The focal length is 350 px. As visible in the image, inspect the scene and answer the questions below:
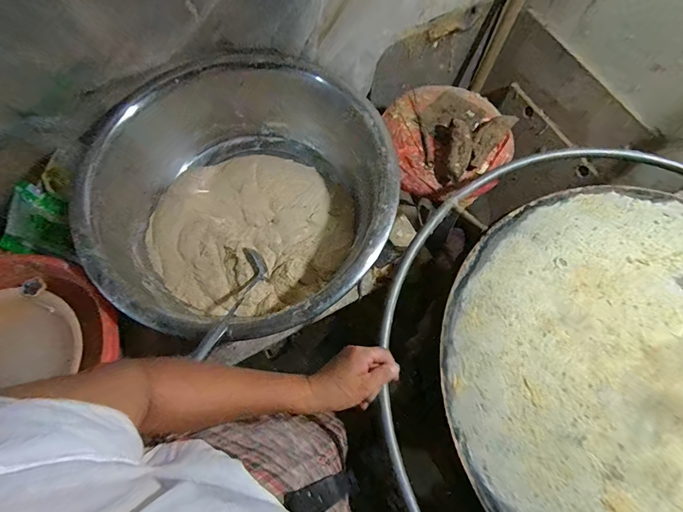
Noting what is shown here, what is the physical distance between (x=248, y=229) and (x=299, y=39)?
1.361ft

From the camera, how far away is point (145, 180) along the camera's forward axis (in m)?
0.809

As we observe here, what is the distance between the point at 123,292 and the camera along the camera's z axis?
621 mm

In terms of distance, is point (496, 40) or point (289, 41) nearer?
point (289, 41)

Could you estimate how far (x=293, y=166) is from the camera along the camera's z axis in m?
0.856

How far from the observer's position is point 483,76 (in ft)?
3.684

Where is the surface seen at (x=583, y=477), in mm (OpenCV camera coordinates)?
(325, 296, 475)

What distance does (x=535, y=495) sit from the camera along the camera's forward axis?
1.549 feet

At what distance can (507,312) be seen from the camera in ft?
1.820

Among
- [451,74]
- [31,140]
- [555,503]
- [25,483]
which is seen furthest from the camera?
[451,74]

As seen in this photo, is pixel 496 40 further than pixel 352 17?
Yes

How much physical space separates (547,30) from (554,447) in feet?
3.351

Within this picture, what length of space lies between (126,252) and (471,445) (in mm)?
666

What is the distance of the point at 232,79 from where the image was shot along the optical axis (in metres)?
0.810

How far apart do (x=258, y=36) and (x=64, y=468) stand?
2.612ft

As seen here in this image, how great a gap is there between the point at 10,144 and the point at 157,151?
0.263m

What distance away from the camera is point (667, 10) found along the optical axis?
2.474 ft

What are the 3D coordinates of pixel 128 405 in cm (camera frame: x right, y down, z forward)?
(-21.5, 15.1, 35.9)

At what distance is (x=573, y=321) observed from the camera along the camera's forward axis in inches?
21.44

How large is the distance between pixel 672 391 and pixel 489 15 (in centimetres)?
102.1

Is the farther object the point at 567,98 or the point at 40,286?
the point at 567,98

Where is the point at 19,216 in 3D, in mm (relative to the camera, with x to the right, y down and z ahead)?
(-646, -79, 714)

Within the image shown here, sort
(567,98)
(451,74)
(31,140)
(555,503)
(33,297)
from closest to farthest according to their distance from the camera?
1. (555,503)
2. (33,297)
3. (31,140)
4. (567,98)
5. (451,74)
